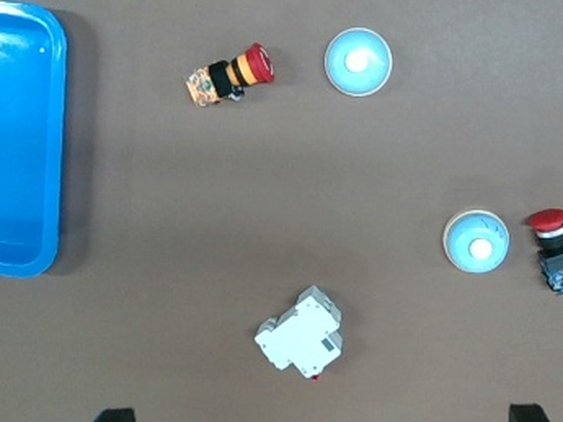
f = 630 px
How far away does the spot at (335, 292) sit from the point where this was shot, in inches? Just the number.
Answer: 25
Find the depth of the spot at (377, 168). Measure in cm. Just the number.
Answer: 62
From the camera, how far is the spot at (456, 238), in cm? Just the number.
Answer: 59
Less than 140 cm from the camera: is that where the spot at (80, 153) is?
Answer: Yes
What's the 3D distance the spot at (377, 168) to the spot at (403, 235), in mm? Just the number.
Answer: 72
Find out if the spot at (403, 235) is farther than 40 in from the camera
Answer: No
